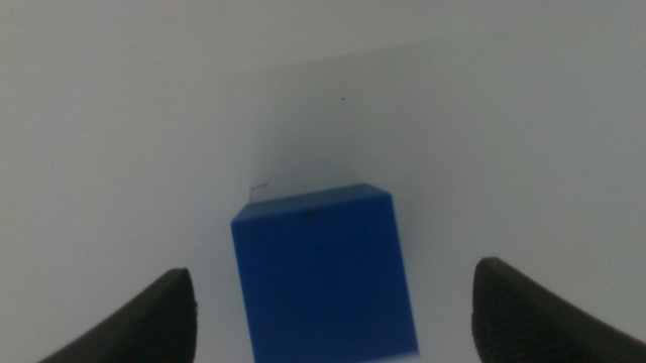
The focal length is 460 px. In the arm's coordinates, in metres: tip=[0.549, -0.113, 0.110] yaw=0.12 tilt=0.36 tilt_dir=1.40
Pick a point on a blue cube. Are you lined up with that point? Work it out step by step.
Blue cube: pixel (317, 240)
Going straight down, the gripper lands at: (329, 282)
Error right in the image ≈ -0.004 m
Error up in the image ≈ 0.013 m
Image right, in the arm's axes = (cos(yaw), sin(yaw)) = (cos(0.12), sin(0.12)) = (0.993, 0.120)
Image up, in the arm's axes = (-sin(yaw), cos(yaw)) = (-0.120, 0.993)
Move = error right × image right + error up × image up = -0.004 × (0.993, 0.120) + 0.013 × (-0.120, 0.993) = (-0.006, 0.012) m
Target = tip + move = (0.549, -0.113) + (-0.006, 0.012) = (0.543, -0.101) m
Distance to move = √((-0.006)² + 0.012²) = 0.013 m
Lined up (within 0.02 m)? 0.013 < 0.02, so yes
